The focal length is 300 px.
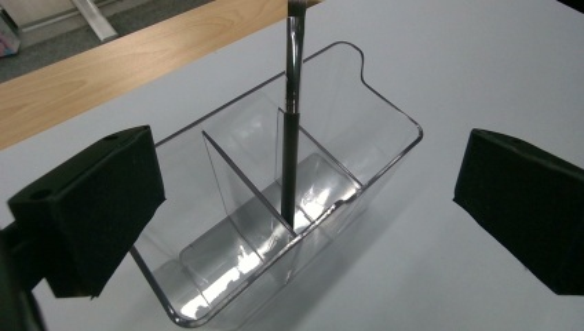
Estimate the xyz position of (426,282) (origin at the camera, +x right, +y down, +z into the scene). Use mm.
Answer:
(86, 74, 190)

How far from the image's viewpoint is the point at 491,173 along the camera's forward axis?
7.8cm

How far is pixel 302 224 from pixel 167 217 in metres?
0.088

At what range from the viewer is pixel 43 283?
0.174m

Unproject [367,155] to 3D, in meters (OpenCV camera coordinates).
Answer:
(0.045, -0.006, 0.179)

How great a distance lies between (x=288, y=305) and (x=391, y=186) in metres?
0.112

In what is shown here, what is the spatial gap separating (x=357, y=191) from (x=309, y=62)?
65mm

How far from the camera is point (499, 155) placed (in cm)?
7.5

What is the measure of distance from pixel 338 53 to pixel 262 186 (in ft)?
0.337

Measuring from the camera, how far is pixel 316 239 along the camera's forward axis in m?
0.120

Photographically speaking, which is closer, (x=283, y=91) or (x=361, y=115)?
(x=283, y=91)

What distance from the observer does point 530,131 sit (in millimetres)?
261

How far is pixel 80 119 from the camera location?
233 millimetres

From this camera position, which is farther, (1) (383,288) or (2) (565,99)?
(2) (565,99)

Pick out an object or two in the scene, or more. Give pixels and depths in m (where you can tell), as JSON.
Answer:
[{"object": "clear organizer", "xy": [386, 117]}, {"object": "pen", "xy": [292, 138], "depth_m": 0.141}]

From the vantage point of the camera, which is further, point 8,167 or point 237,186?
point 8,167

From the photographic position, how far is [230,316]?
10.9cm

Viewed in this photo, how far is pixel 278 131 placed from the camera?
0.166 m
